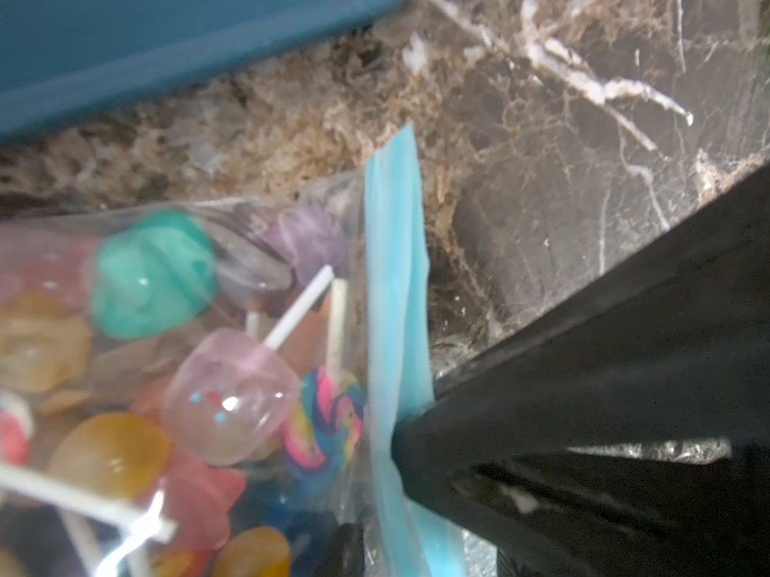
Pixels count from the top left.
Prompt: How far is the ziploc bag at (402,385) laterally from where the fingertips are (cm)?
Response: 0.5 cm left

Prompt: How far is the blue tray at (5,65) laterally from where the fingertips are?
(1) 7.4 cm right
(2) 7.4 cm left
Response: (2)

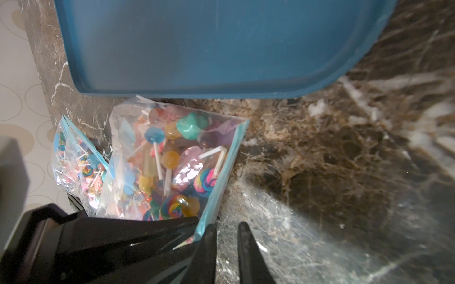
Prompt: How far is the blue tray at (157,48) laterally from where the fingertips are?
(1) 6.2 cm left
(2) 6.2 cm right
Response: (1)

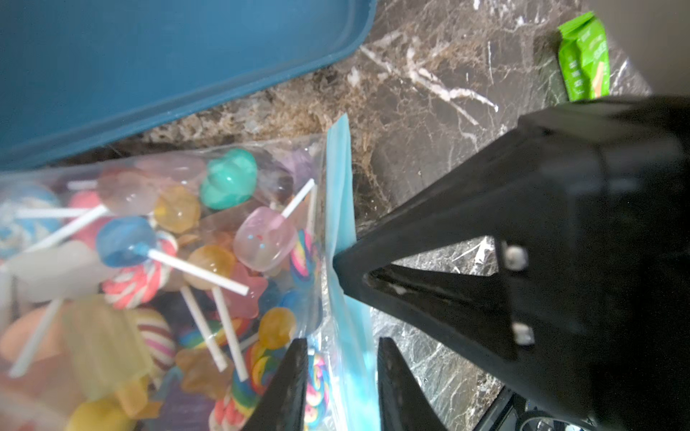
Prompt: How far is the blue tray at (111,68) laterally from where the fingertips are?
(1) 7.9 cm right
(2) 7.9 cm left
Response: (2)

